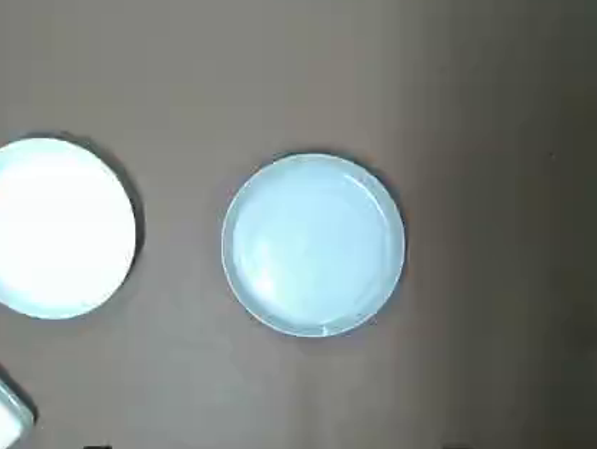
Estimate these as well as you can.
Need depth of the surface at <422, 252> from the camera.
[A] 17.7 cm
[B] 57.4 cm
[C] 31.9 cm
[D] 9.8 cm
[B]
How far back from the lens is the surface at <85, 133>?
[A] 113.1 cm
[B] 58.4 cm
[B]
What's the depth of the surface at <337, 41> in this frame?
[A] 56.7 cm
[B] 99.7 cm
[A]
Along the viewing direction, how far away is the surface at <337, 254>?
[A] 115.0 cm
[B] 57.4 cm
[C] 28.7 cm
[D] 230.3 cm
[B]
